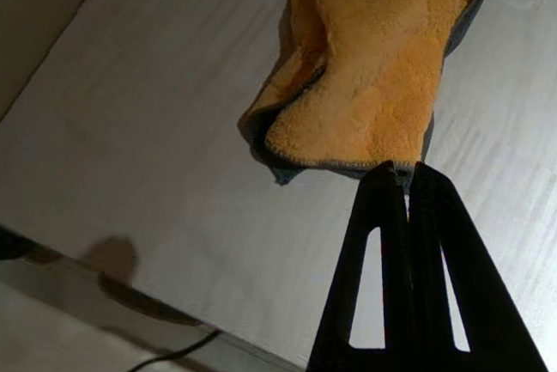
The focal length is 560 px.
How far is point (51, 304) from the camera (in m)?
0.944
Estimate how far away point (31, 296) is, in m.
0.932
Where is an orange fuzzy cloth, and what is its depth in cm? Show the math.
Location: (338, 115)
Edge pixels: (292, 41), (435, 96)
Apparent span = √((435 - 292)² + (96 - 41)²) = 153 px
True span ≈ 10.0 cm
Depth = focal length × true span / apparent span = 560 × 10.0 / 153 = 36.6 cm
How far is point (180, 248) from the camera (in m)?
0.333
